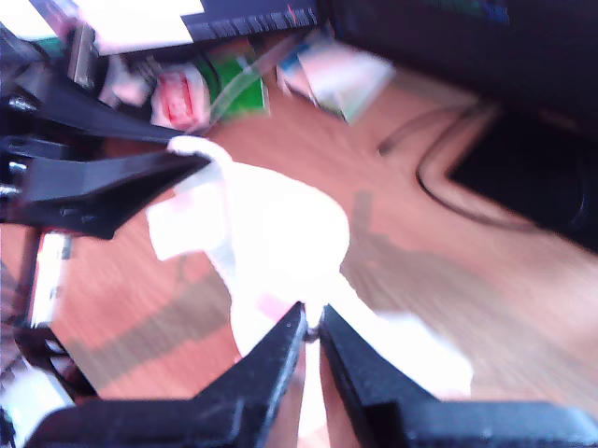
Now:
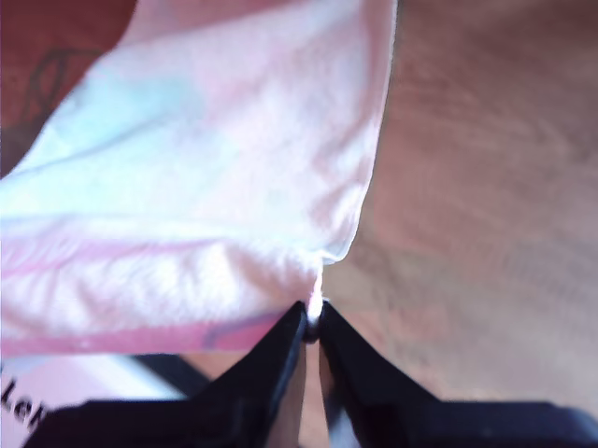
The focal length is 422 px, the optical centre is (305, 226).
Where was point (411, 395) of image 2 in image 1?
on the gripper
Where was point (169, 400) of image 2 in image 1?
on the gripper
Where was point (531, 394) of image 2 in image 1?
out of view
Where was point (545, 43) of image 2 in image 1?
out of view
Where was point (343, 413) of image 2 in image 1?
on the gripper
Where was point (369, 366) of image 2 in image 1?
on the gripper
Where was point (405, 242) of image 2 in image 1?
out of view
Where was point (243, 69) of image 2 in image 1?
hidden
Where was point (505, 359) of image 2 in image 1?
out of view
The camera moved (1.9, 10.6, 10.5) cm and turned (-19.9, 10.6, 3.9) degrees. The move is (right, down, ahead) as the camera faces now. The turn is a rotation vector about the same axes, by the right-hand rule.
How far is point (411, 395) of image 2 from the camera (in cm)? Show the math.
Same point in image 1: it moves with the camera, so can't triangulate
Depth by eye ≈ 7.9 cm
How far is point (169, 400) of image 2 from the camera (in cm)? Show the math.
Same point in image 1: it moves with the camera, so can't triangulate
Depth by eye ≈ 5.8 cm
